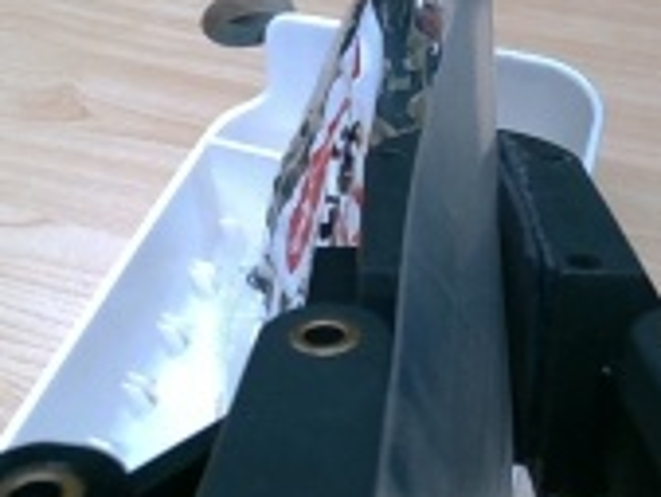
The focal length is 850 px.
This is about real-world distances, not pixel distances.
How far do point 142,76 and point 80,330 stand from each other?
0.604 feet

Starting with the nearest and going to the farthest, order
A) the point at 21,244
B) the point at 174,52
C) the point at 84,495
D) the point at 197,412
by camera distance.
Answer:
the point at 84,495 → the point at 197,412 → the point at 21,244 → the point at 174,52

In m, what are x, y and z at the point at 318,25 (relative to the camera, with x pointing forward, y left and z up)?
(0.294, 0.004, 0.078)

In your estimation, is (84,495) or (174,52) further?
(174,52)

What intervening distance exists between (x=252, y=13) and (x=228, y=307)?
0.187 meters

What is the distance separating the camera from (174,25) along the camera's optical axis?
444 mm

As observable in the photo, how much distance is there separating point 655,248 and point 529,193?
0.262 metres

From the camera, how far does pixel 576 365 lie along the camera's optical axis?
0.259ft

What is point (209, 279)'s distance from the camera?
1.073 ft

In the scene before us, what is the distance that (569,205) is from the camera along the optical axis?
0.291 ft

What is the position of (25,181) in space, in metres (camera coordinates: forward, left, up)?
(0.388, 0.135, 0.030)

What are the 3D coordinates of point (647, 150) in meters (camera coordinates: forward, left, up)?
(0.361, -0.139, 0.043)

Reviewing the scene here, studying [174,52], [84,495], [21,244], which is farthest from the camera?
[174,52]

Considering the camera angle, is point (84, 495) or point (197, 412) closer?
point (84, 495)

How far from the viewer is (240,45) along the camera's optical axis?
0.431 metres

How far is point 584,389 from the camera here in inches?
3.13

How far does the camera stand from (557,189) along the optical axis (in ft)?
0.302

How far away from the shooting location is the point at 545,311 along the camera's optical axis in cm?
7.8

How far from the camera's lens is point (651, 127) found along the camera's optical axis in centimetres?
36.7

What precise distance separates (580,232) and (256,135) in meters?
0.253

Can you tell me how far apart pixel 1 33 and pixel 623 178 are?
0.326 m
